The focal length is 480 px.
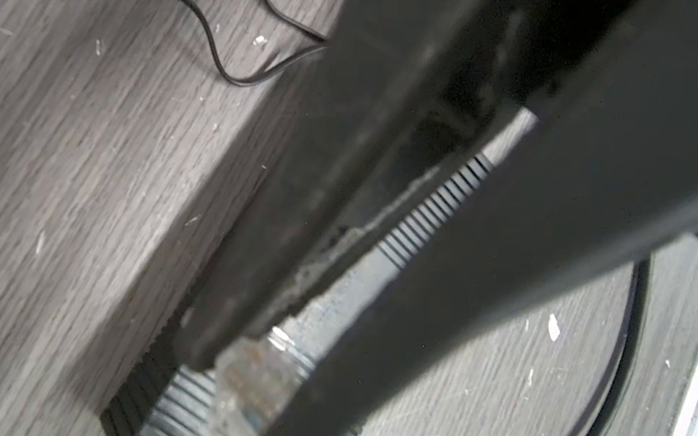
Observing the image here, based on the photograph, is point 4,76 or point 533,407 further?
point 533,407

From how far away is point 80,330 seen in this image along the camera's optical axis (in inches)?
5.16

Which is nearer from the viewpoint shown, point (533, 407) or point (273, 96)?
point (273, 96)

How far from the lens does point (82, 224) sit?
13.0 cm

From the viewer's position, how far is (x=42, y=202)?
12.3 centimetres

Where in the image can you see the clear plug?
[251, 385]

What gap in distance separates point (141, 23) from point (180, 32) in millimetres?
13

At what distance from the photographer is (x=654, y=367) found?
0.309 metres

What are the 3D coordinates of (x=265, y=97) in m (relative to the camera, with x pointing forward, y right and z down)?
(0.163, -0.029, -0.039)

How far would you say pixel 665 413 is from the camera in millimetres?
318

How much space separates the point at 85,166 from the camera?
0.425 feet

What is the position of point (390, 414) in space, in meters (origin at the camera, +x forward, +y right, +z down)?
(0.203, 0.014, 0.072)

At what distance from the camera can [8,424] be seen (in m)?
0.121

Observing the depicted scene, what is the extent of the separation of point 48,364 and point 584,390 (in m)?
0.250

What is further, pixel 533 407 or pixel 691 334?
pixel 691 334

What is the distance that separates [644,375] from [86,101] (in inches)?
12.09

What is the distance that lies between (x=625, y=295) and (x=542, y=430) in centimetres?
8.2

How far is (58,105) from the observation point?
124 millimetres
